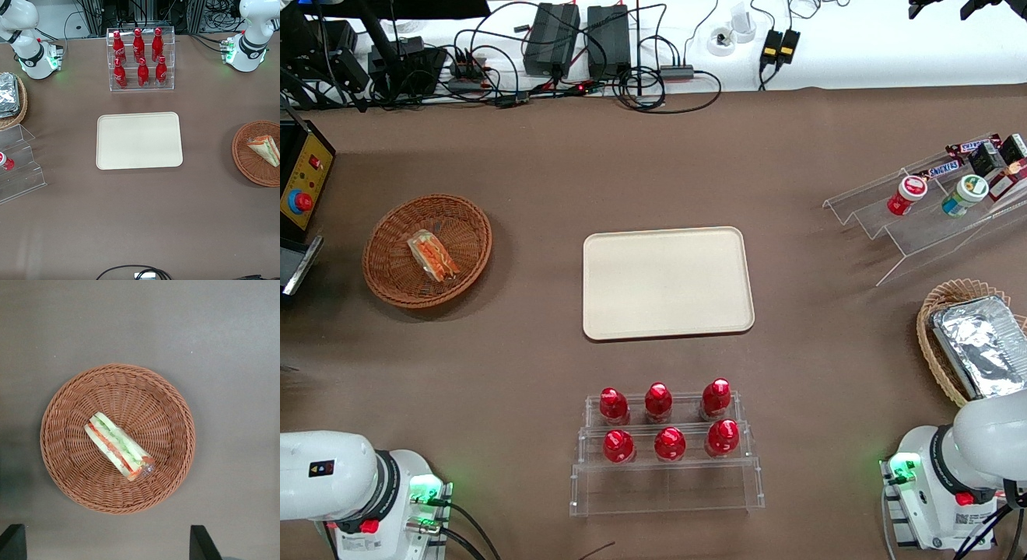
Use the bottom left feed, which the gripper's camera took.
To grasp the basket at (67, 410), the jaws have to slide left.
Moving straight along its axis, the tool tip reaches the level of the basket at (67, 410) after 16 inches.
